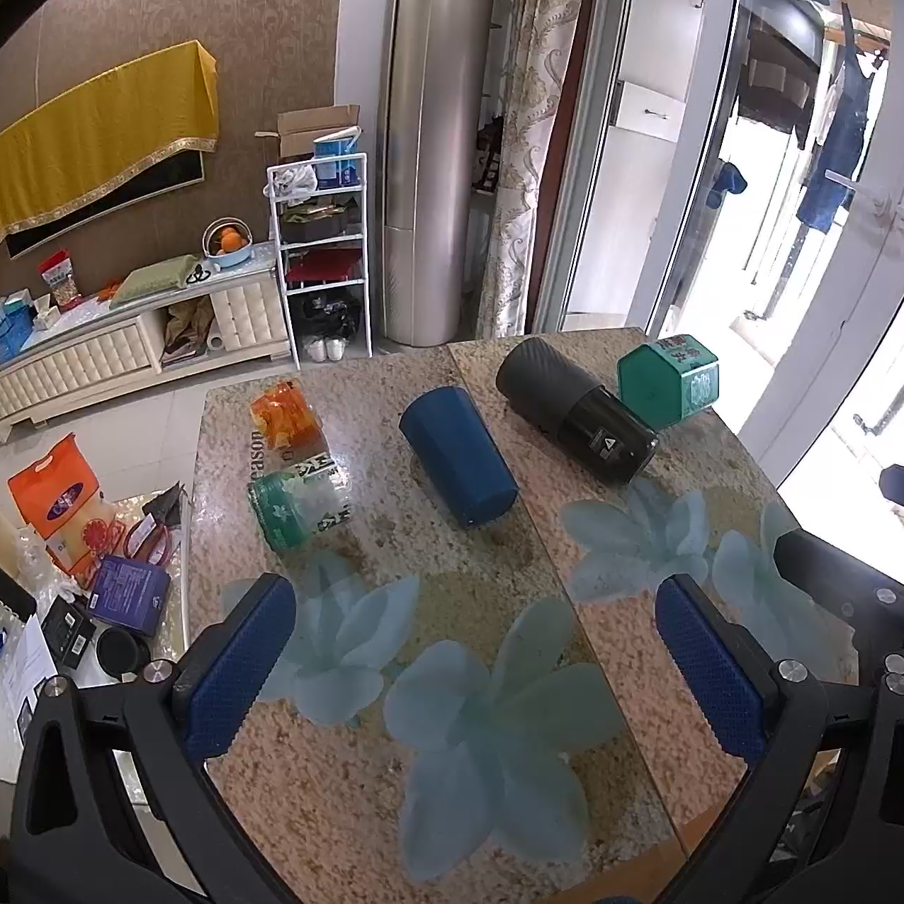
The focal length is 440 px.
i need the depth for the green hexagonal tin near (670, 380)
Roughly 43.8 cm from the viewpoint.
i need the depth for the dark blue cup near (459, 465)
Roughly 36.2 cm from the viewpoint.
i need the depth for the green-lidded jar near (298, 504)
Roughly 31.9 cm from the viewpoint.
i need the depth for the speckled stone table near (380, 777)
Roughly 23.8 cm from the viewpoint.
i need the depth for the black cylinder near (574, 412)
Roughly 41.4 cm from the viewpoint.
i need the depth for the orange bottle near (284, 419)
Roughly 38.5 cm from the viewpoint.
